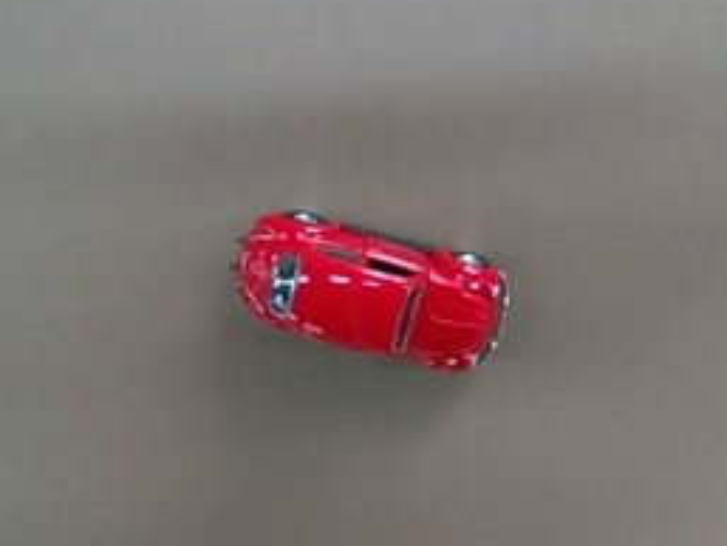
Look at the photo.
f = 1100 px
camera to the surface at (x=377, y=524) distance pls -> About 48.7 cm.
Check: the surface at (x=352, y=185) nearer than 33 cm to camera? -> No.
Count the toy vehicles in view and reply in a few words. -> One toy vehicle.
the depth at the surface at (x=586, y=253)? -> It's roughly 45.4 cm from the lens.
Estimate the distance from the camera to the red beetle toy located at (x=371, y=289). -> Depth: 40.7 cm.
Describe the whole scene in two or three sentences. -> A shiny red toy car with a rounded, Beetle-like body is seen from above, lying near the middle of the view. It rests on a plain grey-brown surface with soft shadows around it. Nothing else is in view.
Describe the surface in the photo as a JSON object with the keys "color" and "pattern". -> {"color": "grey-brown", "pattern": "plain"}
